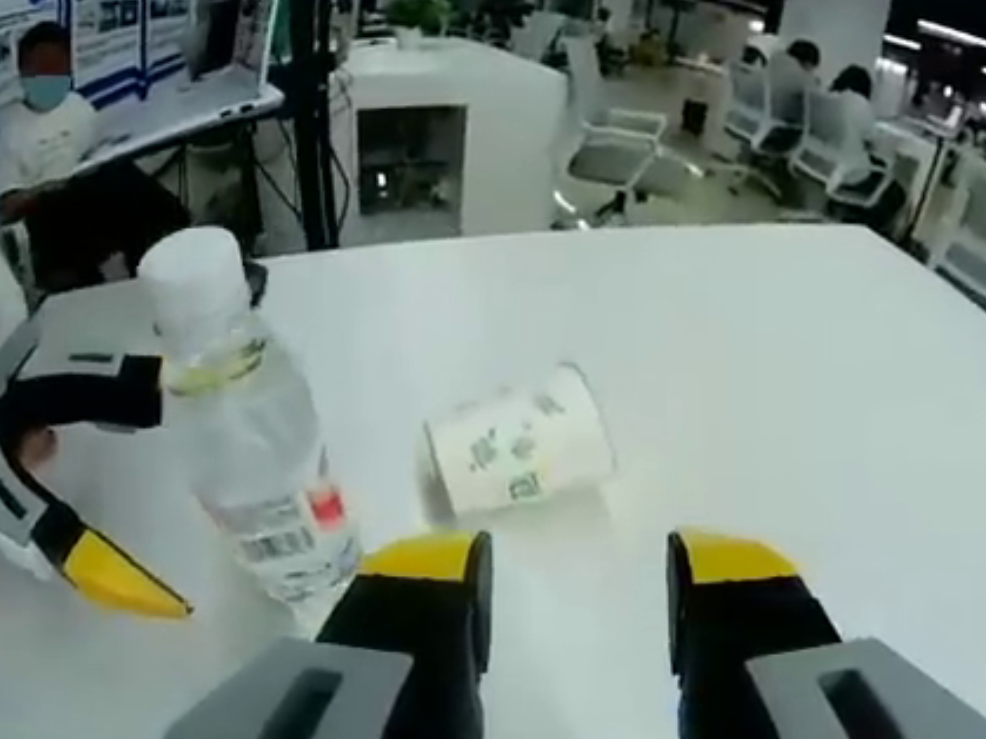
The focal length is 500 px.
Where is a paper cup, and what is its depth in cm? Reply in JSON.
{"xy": [533, 443], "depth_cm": 23.9}
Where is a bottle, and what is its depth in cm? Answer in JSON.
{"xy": [238, 410], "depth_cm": 12.1}
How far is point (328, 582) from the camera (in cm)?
17.7
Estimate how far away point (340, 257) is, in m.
0.459
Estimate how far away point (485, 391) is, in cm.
33.3
